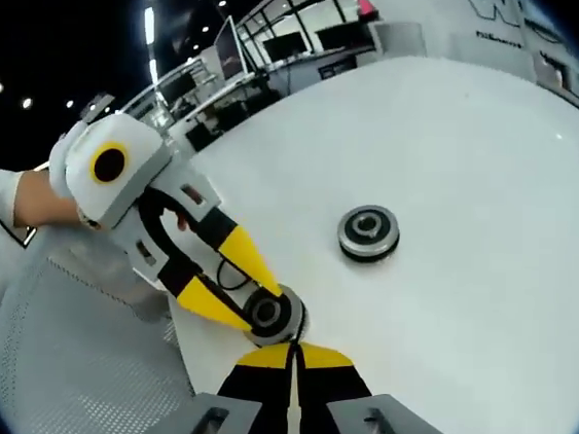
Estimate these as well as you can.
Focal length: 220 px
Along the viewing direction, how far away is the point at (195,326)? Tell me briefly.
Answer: That's 156 mm.
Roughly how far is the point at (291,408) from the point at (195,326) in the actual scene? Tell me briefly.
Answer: Somewhere around 107 mm.
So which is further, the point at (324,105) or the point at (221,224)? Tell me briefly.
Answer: The point at (324,105) is further away.
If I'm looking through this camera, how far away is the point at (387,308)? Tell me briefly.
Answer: I'd estimate 112 mm.
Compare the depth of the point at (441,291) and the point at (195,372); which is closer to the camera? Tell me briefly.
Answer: The point at (441,291) is nearer the lens.
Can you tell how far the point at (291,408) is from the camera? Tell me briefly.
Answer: Estimated at 88 mm.
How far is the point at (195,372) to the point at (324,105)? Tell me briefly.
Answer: About 477 mm.
